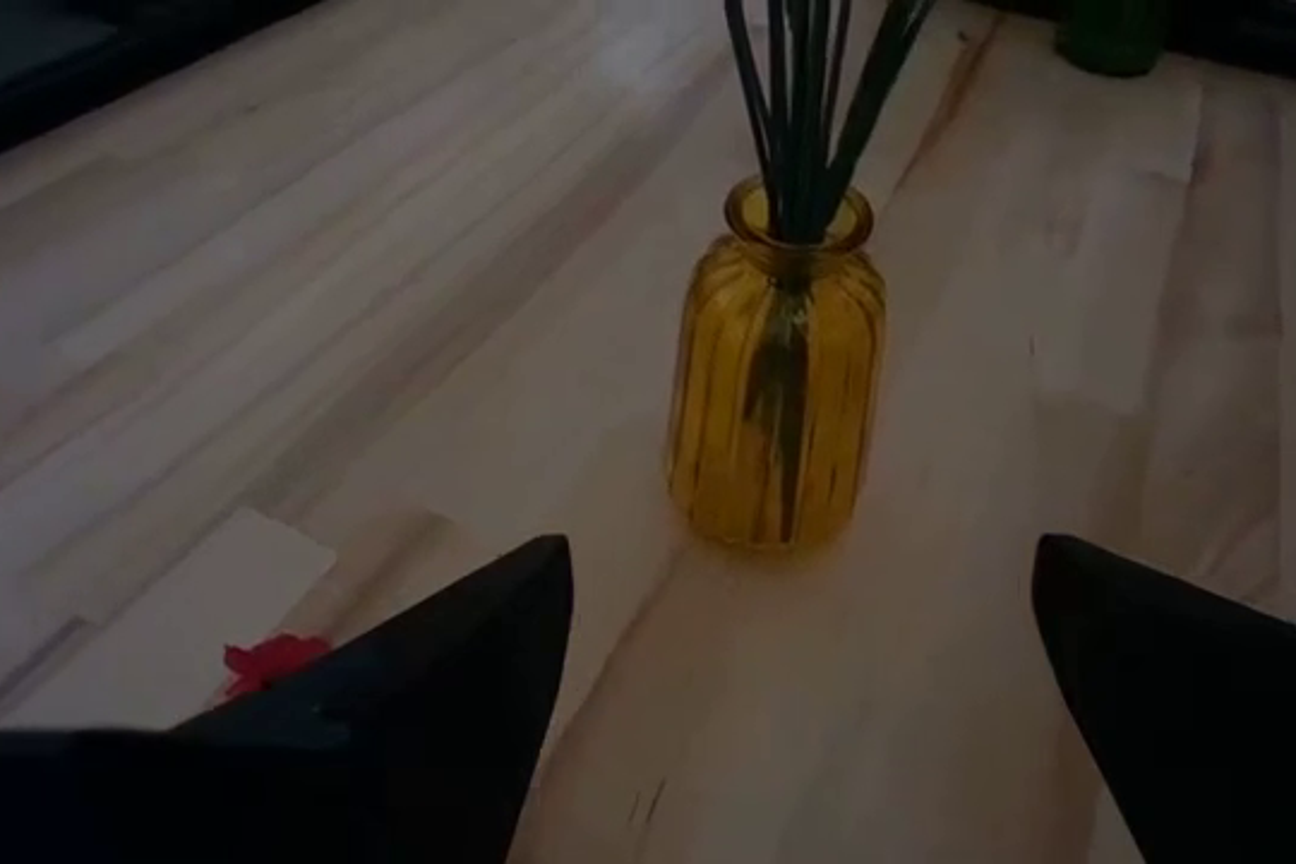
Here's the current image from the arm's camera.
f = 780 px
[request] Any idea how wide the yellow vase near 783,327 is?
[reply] 57 mm wide.
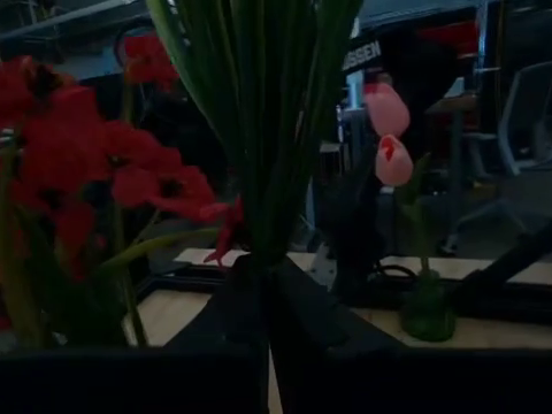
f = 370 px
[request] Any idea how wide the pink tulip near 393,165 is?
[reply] 28 mm wide.
